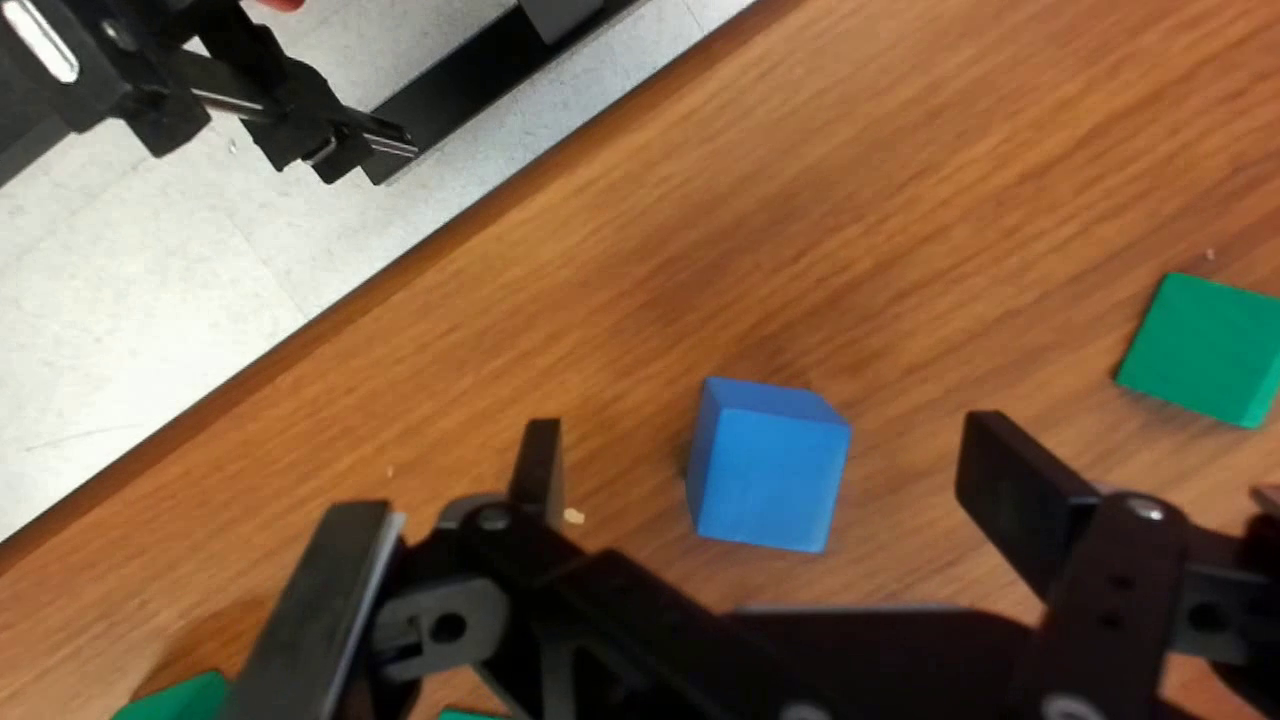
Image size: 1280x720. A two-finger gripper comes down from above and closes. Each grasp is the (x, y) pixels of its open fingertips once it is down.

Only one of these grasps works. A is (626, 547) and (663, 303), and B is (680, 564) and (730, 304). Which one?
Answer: B

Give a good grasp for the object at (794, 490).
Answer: [[653, 434], [861, 462]]

